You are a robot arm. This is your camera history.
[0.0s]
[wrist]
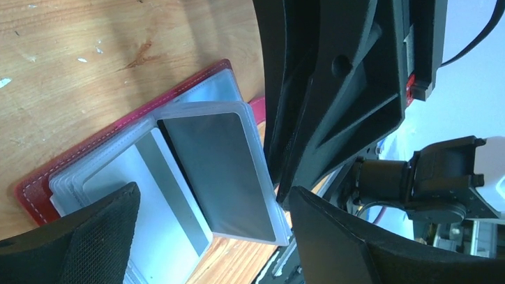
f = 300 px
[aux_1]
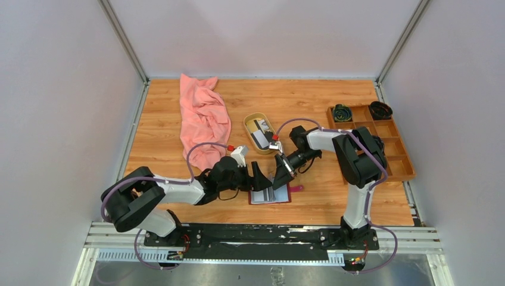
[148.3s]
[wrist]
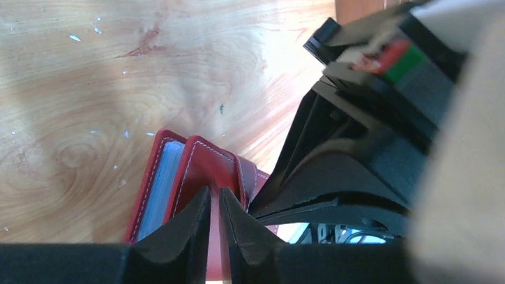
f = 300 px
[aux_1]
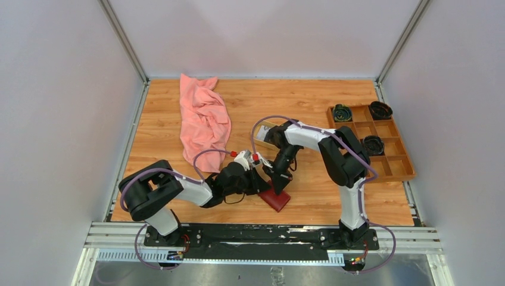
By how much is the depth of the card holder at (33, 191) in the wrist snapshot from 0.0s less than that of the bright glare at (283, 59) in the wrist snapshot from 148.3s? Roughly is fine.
121 mm
